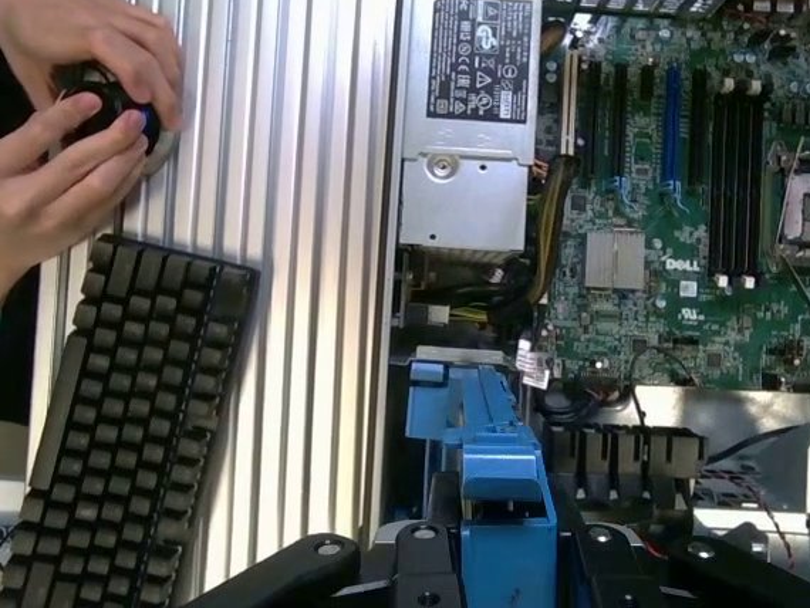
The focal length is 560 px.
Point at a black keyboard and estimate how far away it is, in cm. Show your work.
Position in the image: (103, 533)
Endpoints: (48, 417), (207, 459)
Size in the image = sqrt((207 - 48)^2 + (459 - 417)^2) = 164 px
Real size: about 11.6 cm
Distance = focal length * real size / size in the image = 560 * 11.6 / 164 = 39.6 cm
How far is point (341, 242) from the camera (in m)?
0.446
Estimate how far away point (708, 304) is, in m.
0.422
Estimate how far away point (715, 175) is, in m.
0.424
